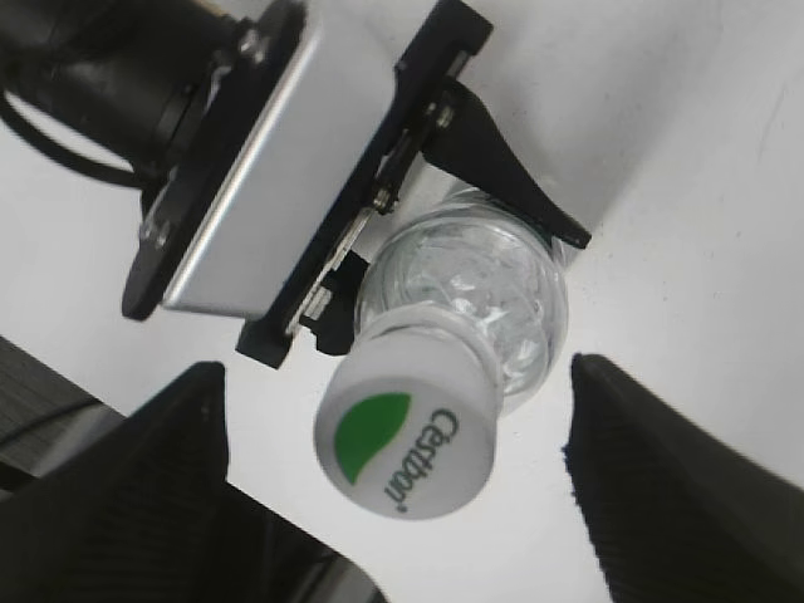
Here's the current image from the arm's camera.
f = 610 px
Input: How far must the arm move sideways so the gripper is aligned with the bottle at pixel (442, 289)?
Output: 11 millimetres to the right
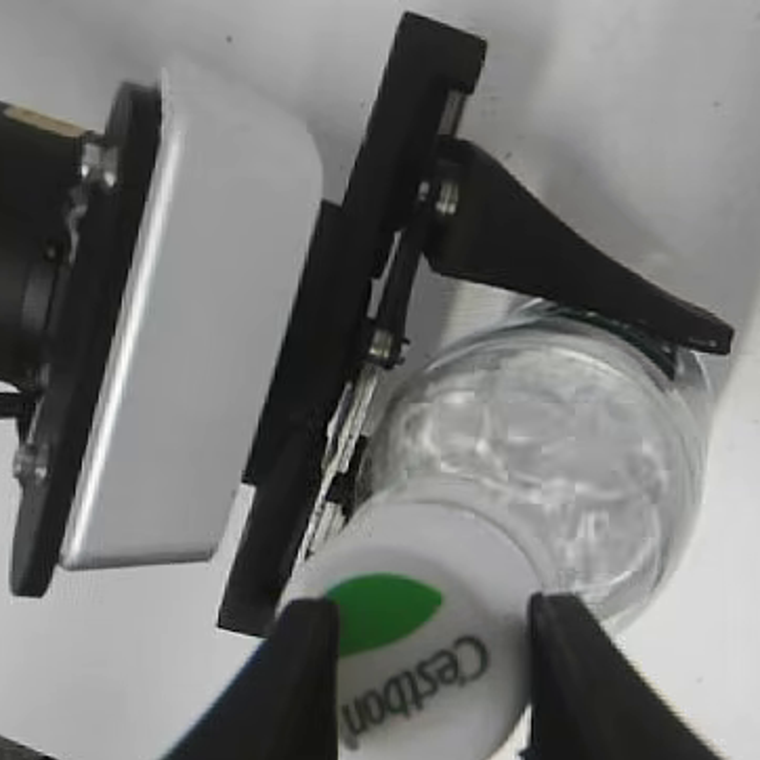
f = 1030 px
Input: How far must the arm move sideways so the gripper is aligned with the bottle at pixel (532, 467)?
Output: 15 millimetres to the right
